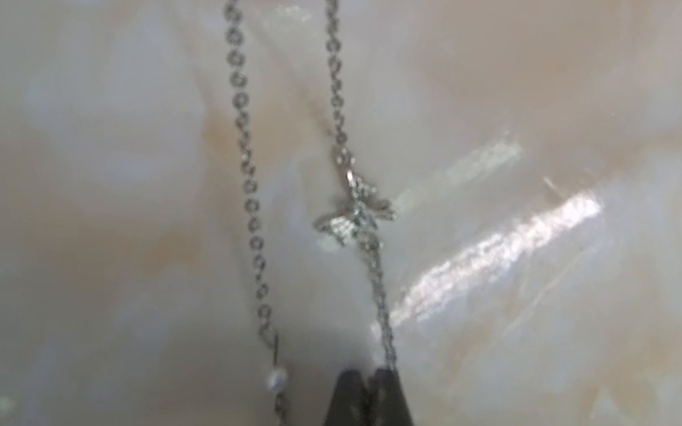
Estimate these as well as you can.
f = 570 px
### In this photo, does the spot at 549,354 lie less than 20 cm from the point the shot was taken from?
Yep

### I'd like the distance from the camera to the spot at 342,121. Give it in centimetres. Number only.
9.9

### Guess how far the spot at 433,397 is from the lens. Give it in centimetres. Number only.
11.1

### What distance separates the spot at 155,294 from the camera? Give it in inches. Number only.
3.8

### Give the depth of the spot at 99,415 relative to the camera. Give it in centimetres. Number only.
9.9

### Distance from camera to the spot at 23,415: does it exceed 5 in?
Nope

